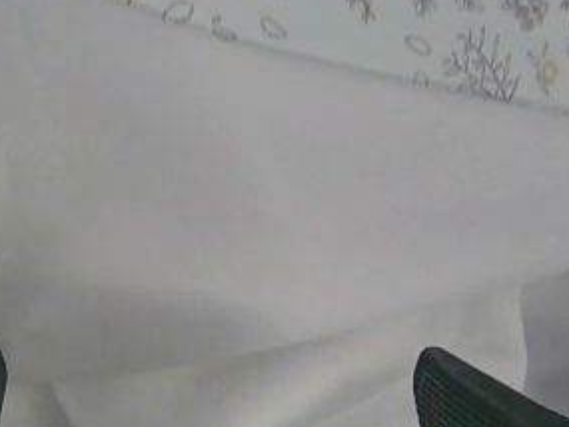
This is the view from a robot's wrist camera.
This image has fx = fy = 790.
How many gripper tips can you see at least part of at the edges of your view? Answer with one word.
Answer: Two
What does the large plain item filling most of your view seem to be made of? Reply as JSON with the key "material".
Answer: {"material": "fabric"}
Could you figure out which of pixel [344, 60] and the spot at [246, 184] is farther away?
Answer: pixel [344, 60]
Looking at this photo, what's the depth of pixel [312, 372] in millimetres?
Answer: approx. 227 mm
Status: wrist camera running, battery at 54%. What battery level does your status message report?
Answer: 54%
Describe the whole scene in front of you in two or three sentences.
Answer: A plain white or pale grey cloth fills most of the view, with soft folds and layered edges towards the bottom. Behind it, along the top, is a pale surface printed with small drawings of plant-like shapes and ovals. Dark, ridged gripper tips show at the lower edges.
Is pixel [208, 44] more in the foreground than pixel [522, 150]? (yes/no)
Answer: yes
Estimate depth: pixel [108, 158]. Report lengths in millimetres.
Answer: approx. 194 mm
